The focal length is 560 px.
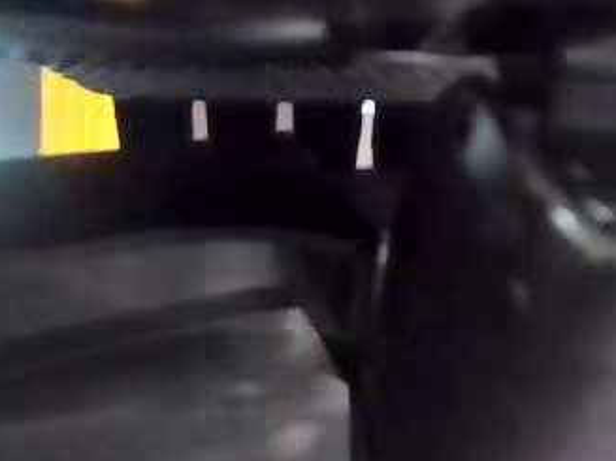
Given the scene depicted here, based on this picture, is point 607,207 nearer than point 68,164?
Yes

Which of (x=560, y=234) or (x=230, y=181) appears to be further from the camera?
(x=230, y=181)

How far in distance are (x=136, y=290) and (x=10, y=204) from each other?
0.021m

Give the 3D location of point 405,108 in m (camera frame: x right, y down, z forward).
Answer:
(0.012, -0.015, 0.070)

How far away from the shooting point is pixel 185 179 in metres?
0.077

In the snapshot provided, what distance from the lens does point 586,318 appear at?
0.045 meters

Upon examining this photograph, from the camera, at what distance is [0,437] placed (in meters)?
0.070

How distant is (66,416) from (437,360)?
0.154 feet

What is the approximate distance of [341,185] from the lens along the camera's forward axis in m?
0.079

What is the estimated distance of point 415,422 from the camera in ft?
0.205

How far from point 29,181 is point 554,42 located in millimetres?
67

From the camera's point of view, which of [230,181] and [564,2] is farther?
[230,181]

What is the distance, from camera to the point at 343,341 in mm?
76

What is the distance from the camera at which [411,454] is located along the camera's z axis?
6.4cm

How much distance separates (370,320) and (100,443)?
1.51 inches

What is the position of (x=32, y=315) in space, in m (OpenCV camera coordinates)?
(-0.034, 0.010, 0.068)

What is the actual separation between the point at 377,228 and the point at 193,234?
24mm

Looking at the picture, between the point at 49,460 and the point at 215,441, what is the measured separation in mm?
21

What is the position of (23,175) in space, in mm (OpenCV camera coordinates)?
(-40, -8, 77)

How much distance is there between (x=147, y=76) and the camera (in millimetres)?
62

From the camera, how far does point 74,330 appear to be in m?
0.070
